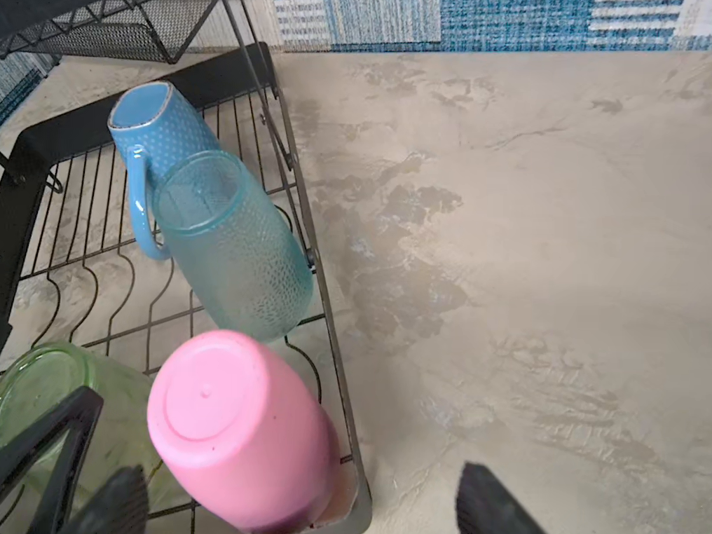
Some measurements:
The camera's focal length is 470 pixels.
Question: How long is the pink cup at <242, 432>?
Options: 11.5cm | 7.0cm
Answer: 11.5cm

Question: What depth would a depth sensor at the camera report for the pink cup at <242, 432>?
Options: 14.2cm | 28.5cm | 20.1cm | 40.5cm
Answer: 20.1cm

